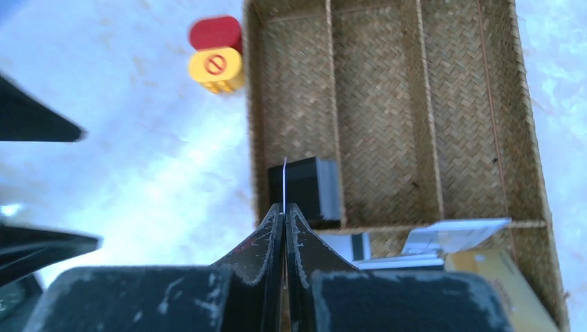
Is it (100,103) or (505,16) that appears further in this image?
(100,103)

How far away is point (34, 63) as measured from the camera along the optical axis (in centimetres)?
43.4

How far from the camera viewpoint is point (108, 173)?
39.1 centimetres

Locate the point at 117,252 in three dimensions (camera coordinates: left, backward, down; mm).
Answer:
(223, -375, 107)

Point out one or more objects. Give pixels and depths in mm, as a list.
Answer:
- tray (416, 104): 305 mm
- black block (308, 188): 287 mm

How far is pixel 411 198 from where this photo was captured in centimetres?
32.2

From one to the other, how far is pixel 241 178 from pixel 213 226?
2.65 inches

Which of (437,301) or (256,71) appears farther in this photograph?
(256,71)

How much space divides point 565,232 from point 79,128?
45.8cm

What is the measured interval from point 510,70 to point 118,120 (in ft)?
1.496

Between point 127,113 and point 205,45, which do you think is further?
point 127,113

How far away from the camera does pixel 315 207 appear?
28.0 cm

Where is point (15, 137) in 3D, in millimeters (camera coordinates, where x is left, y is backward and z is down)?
(198, -211, -21)

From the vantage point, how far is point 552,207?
0.302 m

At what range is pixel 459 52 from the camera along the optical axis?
13.13 inches

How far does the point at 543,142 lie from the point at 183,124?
41.1 cm

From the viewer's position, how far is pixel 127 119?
1.301 feet

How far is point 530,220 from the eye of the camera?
257 mm
